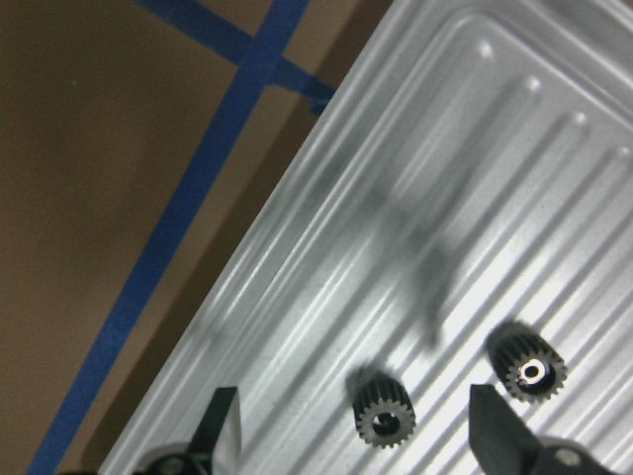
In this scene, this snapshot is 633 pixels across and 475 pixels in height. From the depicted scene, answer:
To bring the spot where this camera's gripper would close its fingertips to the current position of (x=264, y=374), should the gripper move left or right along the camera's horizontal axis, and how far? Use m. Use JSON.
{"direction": "left", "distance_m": 0.032}

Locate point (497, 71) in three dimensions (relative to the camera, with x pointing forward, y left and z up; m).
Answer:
(0.142, -0.055, 0.051)

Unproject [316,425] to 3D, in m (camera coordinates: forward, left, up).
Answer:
(0.172, 0.002, -0.072)

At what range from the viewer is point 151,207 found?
0.154 m

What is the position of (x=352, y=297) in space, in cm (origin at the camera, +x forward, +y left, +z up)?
(16.0, -1.1, -2.2)

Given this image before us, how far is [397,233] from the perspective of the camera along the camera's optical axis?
0.506 feet

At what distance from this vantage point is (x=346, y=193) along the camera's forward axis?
0.495ft

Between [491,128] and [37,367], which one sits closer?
[491,128]

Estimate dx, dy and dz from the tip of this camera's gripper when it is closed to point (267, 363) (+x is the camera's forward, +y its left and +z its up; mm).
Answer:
(6, 31, 13)

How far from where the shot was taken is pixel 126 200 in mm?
153

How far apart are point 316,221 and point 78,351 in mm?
100

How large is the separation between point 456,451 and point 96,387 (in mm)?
138

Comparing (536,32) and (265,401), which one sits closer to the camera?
(536,32)

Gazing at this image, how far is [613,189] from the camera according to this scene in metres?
0.150

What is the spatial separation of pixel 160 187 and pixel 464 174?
10.0 cm

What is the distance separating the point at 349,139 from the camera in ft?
0.481

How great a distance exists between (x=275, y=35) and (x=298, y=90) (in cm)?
1.8

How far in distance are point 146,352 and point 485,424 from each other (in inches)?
4.62

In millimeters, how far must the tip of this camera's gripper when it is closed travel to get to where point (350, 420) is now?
15

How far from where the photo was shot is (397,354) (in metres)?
0.165

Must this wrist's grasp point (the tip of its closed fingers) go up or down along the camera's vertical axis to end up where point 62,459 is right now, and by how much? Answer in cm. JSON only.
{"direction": "down", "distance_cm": 2.8}

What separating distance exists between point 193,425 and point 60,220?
8.8cm

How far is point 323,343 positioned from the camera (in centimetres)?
16.4

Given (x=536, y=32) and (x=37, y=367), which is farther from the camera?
(x=37, y=367)

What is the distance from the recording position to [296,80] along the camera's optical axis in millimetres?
144
